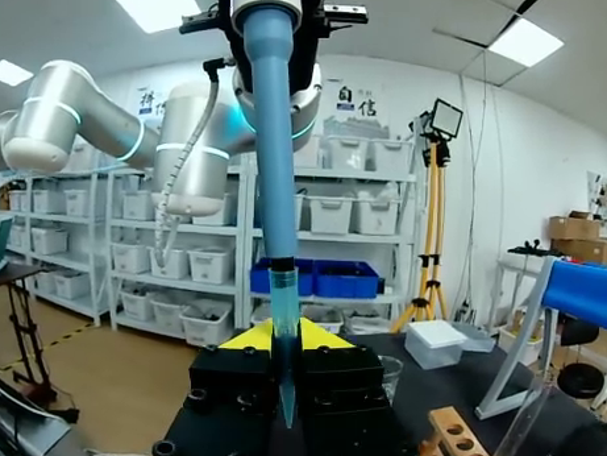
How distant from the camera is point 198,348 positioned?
1.884 metres

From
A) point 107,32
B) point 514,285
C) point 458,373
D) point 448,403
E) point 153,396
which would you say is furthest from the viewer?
point 514,285

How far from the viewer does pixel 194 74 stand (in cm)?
233.2

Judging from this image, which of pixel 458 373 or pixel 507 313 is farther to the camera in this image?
pixel 507 313

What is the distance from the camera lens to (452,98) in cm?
230.7

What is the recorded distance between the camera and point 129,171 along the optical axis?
72.31 inches

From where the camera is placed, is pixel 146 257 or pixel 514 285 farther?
pixel 514 285

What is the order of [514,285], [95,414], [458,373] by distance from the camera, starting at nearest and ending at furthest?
[458,373], [95,414], [514,285]

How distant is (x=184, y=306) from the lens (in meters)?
1.878

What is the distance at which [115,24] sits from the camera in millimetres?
1506

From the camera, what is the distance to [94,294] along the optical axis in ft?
6.092

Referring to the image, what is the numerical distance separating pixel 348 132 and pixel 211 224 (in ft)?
4.563

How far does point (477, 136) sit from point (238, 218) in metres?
2.421

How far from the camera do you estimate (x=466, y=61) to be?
79.63 inches

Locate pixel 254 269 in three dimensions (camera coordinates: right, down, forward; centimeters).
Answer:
(-32.8, 28.1, 185.0)

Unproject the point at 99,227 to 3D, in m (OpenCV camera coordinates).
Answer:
(-2.065, 0.009, 2.270)

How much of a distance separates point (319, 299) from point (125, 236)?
6.329 feet

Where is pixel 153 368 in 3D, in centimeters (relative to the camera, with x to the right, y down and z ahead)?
(-98.9, 95.3, 149.2)

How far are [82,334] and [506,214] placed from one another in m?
4.167

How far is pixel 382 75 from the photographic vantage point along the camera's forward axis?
7.561 feet

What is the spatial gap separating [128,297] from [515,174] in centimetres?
396.4

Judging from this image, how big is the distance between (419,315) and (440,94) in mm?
2094

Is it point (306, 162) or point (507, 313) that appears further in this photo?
point (507, 313)
